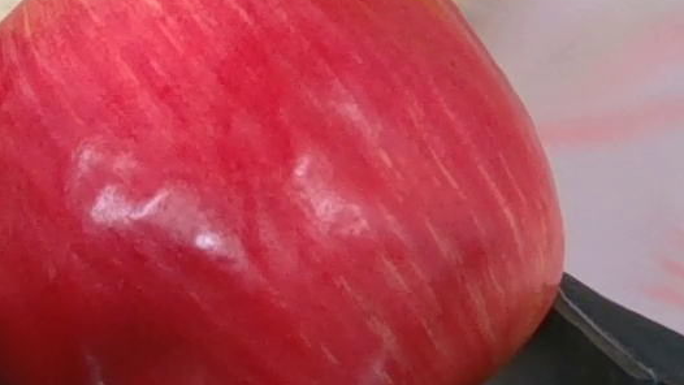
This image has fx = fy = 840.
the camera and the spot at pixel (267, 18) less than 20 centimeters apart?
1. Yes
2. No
1. Yes
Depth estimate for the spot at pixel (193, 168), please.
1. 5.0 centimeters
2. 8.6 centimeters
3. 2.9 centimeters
2. 8.6 centimeters
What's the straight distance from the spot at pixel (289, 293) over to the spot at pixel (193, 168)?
1.6 centimeters
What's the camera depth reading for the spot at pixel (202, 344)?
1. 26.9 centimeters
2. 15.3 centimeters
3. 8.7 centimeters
3. 8.7 centimeters
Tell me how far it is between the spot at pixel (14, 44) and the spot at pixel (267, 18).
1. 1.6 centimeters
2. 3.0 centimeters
2. 3.0 centimeters
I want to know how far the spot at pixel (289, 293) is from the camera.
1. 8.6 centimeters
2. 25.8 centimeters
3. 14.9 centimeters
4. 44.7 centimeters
1. 8.6 centimeters
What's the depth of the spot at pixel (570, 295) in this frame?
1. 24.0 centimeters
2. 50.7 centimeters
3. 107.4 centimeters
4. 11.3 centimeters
4. 11.3 centimeters
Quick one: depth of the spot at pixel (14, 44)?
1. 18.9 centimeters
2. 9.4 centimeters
2. 9.4 centimeters
